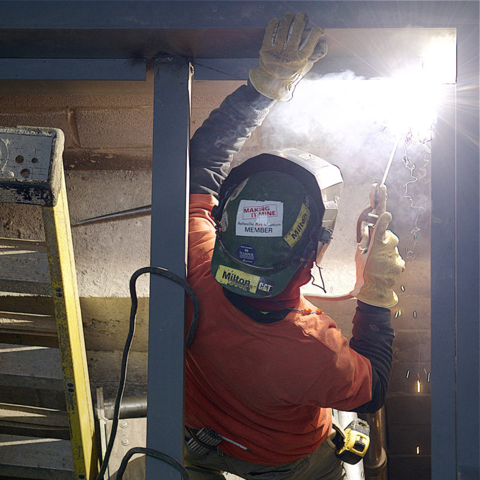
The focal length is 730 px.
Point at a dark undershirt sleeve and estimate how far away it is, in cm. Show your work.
Pixel: (224, 137)
Edges: (191, 192), (255, 90)
Apparent size = √((255 - 191)² + (192 - 90)²) = 120 px
Real size ≈ 28.2 cm
Depth = focal length · real size / apparent size = 730 · 28.2 / 120 = 171.6 cm
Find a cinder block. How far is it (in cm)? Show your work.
Pixel: (115, 127)
Edges: (78, 127), (152, 127)
Apparent size = 152 - 78 = 74 px
Real size ≈ 22.3 cm
Depth = focal length · real size / apparent size = 730 · 22.3 / 74 = 220.0 cm
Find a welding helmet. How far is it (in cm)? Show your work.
Pixel: (274, 220)
Edges: (229, 290), (314, 156)
Apparent size = √((314 - 229)² + (290 - 156)²) = 159 px
Real size ≈ 33.1 cm
Depth = focal length · real size / apparent size = 730 · 33.1 / 159 = 152.0 cm
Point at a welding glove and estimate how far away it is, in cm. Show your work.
Pixel: (377, 265)
Edges: (375, 305), (383, 211)
Apparent size = √((383 - 375)² + (305 - 211)²) = 94 px
Real size ≈ 22.0 cm
Depth = focal length · real size / apparent size = 730 · 22.0 / 94 = 170.9 cm
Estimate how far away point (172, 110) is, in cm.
152.7
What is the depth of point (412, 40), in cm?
149.0
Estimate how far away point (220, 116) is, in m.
1.701
